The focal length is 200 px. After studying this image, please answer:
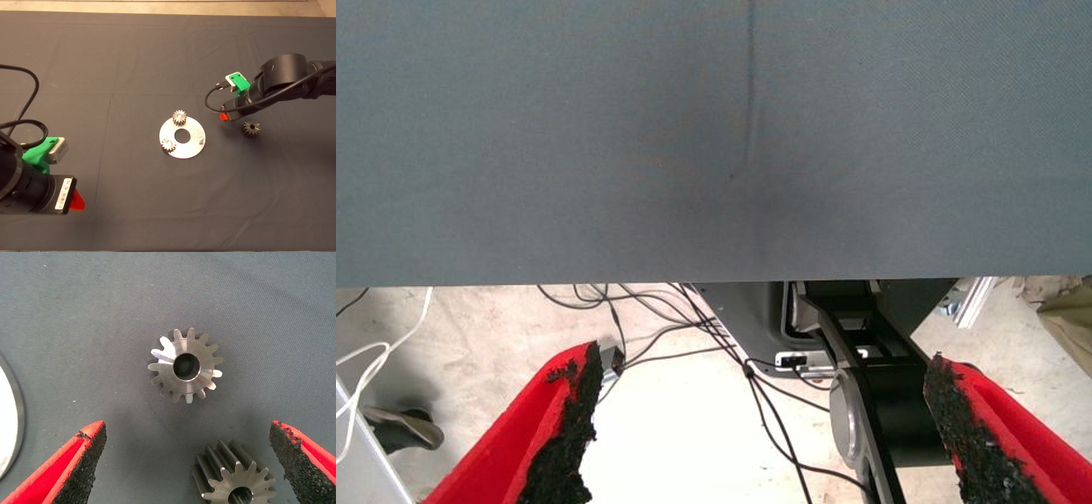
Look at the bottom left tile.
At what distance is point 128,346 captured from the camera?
13.1cm

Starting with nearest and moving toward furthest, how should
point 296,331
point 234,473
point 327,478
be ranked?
1. point 327,478
2. point 234,473
3. point 296,331

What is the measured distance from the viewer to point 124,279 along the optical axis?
0.409ft

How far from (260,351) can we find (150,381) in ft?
0.262

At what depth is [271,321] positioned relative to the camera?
139 mm

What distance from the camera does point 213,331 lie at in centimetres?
13.5

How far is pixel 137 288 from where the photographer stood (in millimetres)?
126

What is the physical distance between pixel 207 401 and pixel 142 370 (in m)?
0.051

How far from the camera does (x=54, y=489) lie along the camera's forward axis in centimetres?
6.1

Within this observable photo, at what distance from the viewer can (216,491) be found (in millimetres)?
118

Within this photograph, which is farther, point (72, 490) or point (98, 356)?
point (98, 356)

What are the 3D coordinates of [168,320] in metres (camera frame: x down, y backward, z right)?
(-0.036, -0.131, -0.002)

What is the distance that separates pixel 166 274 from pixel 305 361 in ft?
0.382

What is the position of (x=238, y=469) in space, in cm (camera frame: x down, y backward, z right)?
(5.5, -11.6, 3.9)

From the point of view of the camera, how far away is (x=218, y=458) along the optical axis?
0.135 metres

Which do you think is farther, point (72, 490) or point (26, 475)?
point (26, 475)

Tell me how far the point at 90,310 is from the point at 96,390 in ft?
0.167

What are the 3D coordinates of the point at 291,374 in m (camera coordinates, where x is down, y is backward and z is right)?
(0.000, -0.147, 0.089)

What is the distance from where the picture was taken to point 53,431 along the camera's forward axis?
0.434 feet

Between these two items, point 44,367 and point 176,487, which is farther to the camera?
point 176,487

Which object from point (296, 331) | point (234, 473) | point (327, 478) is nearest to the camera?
point (327, 478)

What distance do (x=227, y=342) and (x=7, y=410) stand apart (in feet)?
0.473
